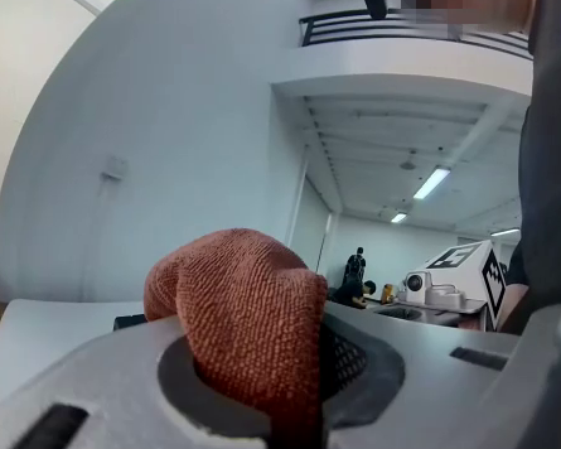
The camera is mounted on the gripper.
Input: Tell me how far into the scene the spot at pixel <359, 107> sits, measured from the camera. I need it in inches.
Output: Roughly 64.4 inches from the viewpoint.
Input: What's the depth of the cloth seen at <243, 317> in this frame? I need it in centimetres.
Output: Close to 7.2 centimetres.
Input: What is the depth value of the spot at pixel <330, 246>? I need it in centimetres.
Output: Somewhere near 513.0 centimetres.
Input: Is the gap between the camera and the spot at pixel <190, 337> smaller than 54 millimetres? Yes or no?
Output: No
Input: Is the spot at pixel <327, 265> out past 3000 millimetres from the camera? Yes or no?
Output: Yes
